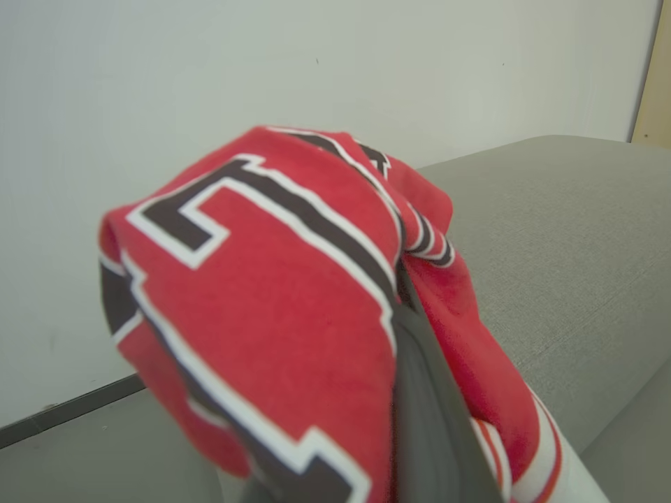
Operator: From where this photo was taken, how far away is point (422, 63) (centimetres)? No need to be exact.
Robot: ~72 centimetres
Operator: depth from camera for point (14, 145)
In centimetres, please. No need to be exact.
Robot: ~50 centimetres
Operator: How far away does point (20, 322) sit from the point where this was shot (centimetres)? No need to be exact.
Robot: ~62 centimetres
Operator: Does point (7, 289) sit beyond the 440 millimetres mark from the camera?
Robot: yep
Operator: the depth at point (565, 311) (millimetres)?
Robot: ~325 millimetres
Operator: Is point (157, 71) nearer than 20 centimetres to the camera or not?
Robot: nope
